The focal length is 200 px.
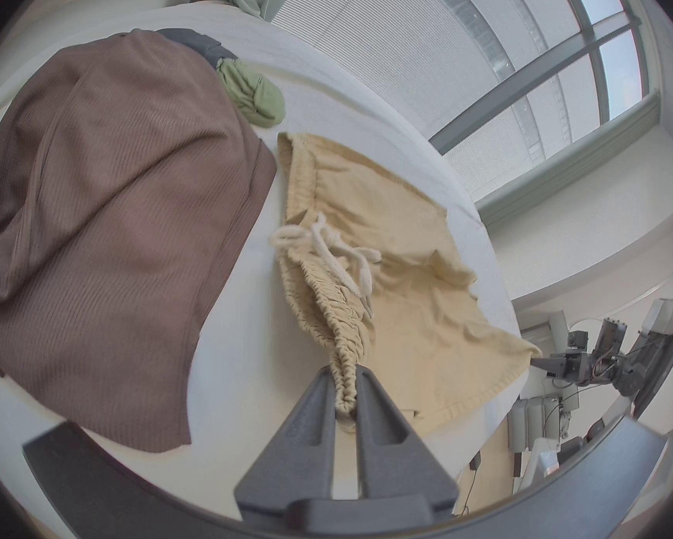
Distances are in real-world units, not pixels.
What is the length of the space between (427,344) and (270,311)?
0.206 meters

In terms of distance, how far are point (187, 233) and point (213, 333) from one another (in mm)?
73

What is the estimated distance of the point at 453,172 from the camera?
47.92 inches

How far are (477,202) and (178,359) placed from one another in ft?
6.849

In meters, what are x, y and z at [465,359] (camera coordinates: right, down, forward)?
(0.199, 0.142, 0.265)

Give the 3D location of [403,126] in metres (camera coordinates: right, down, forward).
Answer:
(0.319, -0.682, 0.800)

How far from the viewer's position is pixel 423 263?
0.256 m

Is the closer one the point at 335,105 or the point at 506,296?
the point at 335,105

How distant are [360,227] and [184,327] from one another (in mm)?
175

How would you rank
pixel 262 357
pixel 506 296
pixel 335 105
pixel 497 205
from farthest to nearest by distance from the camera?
pixel 497 205 > pixel 506 296 > pixel 335 105 > pixel 262 357

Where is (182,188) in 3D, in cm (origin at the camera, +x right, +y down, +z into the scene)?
(-11.3, -5.8, 11.9)

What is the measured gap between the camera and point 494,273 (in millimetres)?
760

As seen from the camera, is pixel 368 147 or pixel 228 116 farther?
pixel 368 147

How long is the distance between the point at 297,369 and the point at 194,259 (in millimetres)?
113

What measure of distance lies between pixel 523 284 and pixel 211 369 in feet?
7.237

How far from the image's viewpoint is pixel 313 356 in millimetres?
162

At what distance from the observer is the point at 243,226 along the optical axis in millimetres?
165

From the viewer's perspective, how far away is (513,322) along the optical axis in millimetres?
734

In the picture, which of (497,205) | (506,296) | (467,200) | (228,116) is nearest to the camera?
(228,116)

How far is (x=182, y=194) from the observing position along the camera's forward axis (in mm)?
119

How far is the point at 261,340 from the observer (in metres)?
0.143

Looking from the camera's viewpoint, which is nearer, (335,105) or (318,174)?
(318,174)

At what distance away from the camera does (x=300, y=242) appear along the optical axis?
0.463 feet
